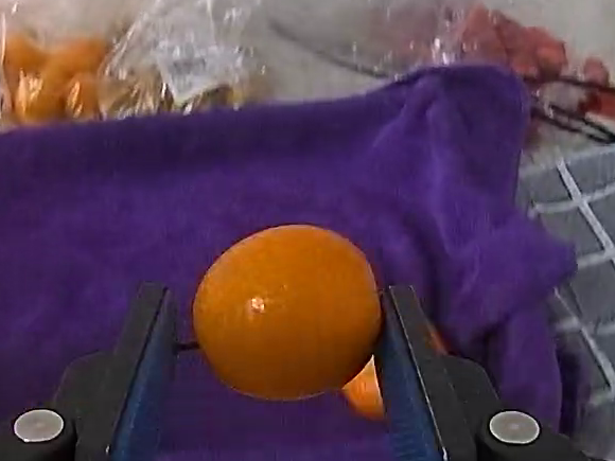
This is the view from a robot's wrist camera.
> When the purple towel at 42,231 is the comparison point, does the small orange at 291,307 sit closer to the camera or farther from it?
Closer
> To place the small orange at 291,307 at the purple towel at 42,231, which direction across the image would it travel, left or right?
Left
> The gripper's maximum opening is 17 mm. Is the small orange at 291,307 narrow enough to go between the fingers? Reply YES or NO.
NO
